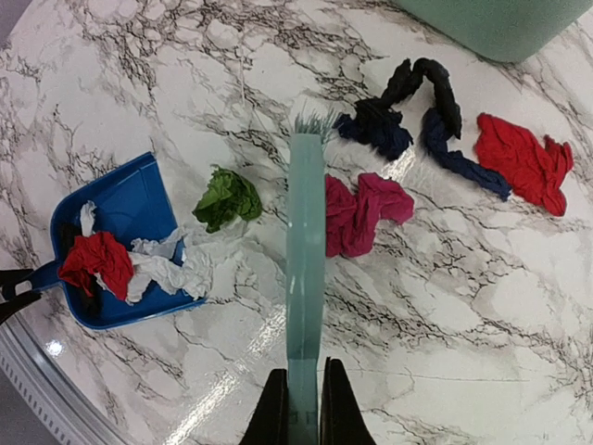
Question: Between the spot at (258, 319) and the spot at (91, 20), which is further from where the shot was taken?
Answer: spot at (91, 20)

Question: Between the spot at (431, 261) and the spot at (193, 57), which is further from where the shot was taken?
Answer: spot at (193, 57)

Question: what is distance of the spot at (255, 284) to the camera
In meters, please.
Answer: 0.230

Question: Need depth of the spot at (190, 167) from the camera. In meters, please.
Answer: 0.241

Question: So how far away from us is the spot at (267, 138) in this picture? In meters, please.
Answer: 0.232

Question: How distant is the spot at (431, 261) from the spot at (258, 319)? In meters, please.
Answer: 0.133

